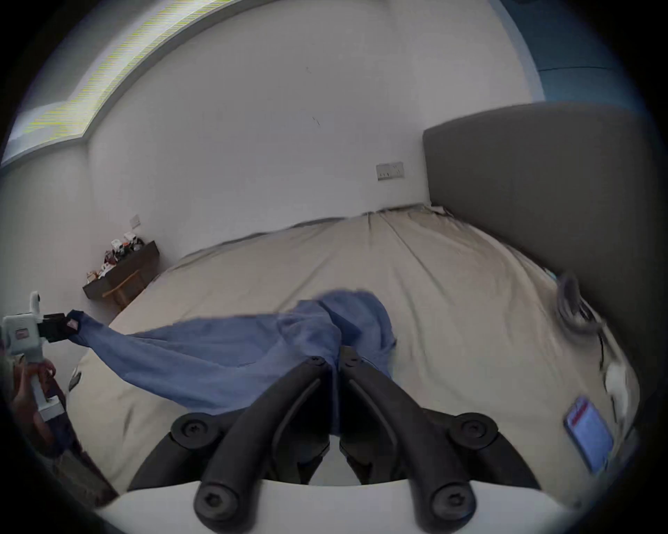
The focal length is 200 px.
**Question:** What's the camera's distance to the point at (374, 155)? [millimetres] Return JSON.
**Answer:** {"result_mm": 1052}

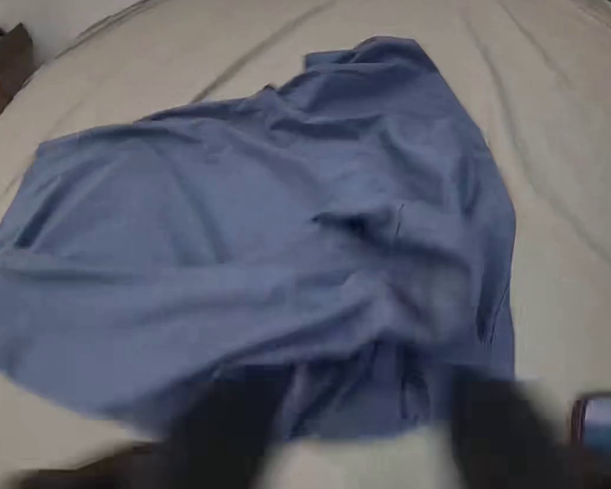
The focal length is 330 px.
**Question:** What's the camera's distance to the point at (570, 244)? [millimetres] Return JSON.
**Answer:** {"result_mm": 195}

